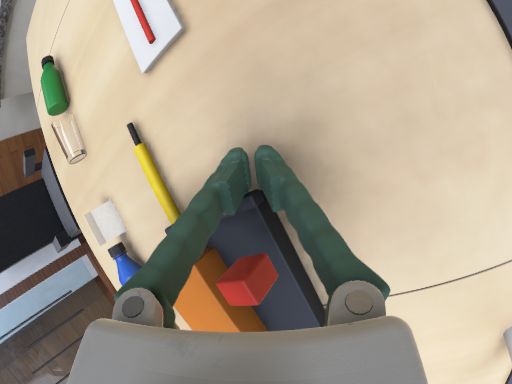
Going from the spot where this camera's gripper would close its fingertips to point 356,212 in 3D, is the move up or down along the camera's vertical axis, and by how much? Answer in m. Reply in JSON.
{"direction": "down", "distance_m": 0.035}

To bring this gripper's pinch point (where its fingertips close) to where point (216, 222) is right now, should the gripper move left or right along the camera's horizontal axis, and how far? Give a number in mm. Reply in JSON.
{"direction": "left", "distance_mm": 21}

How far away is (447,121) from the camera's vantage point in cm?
11.5

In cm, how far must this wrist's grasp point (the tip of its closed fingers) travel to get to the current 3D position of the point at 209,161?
5.9

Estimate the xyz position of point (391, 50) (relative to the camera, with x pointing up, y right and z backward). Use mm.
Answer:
(89, 85, -117)

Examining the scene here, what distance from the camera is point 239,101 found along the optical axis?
0.18 metres

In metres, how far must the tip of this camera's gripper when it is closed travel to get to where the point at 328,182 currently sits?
0.06

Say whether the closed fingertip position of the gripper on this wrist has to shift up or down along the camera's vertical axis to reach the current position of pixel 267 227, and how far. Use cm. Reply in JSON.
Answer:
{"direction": "down", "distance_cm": 4.7}

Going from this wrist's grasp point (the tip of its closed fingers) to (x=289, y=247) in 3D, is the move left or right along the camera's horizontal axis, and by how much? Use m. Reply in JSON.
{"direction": "right", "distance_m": 0.030}

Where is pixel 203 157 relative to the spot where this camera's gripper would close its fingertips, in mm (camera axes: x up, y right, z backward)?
(13, -47, -43)

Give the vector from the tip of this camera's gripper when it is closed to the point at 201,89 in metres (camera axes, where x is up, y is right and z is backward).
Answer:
(0.070, -0.045, -0.018)

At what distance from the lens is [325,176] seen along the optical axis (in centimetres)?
17.1

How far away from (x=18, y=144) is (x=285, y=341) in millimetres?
2708

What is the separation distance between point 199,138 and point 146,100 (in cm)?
8.5

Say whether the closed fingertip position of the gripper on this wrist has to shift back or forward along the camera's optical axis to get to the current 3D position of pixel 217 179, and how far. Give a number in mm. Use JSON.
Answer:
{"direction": "back", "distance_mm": 36}

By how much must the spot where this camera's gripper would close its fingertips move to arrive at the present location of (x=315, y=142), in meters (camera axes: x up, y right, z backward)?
(0.016, 0.044, 0.010)

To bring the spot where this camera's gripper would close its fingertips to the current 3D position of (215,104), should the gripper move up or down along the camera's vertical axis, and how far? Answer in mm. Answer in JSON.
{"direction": "up", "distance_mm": 55}

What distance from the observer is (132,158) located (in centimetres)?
27.7

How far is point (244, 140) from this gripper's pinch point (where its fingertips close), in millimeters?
29

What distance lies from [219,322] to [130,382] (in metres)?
0.19
